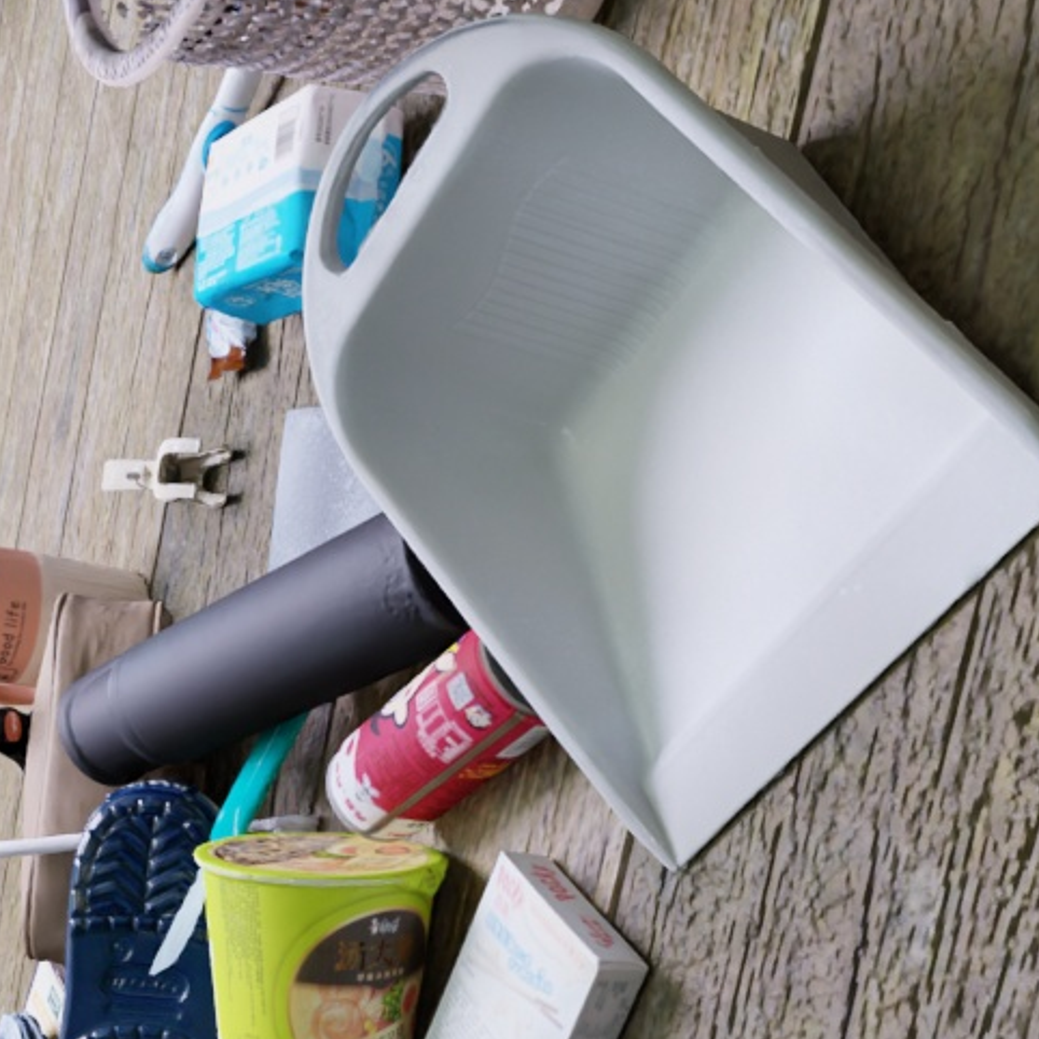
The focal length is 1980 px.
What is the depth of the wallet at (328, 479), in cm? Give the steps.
Edge pixels: (293, 408), (293, 559)
Actual span across the line of sight ≈ 7.6 cm
Apparent span = 559 - 408 = 151 px
Distance = focal length · actual span / apparent span = 1980 · 7.6 / 151 = 99.7 cm
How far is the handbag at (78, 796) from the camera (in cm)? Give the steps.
Edge pixels: (136, 599), (31, 960)
Actual span across the line of sight ≈ 20.9 cm
Apparent span = √((136 - 31)² + (960 - 599)²) = 376 px
Distance = focal length · actual span / apparent span = 1980 · 20.9 / 376 = 110.1 cm
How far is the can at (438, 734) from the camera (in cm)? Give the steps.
Edge pixels: (333, 817), (511, 683)
Actual span across the line of sight ≈ 9.5 cm
Apparent span = √((511 - 333)² + (817 - 683)²) = 223 px
Distance = focal length · actual span / apparent span = 1980 · 9.5 / 223 = 84.3 cm
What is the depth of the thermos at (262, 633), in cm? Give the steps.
Edge pixels: (65, 754), (429, 573)
Actual span across the line of sight ≈ 19.1 cm
Apparent span = √((429 - 65)² + (754 - 573)²) = 407 px
Distance = focal length · actual span / apparent span = 1980 · 19.1 / 407 = 92.9 cm
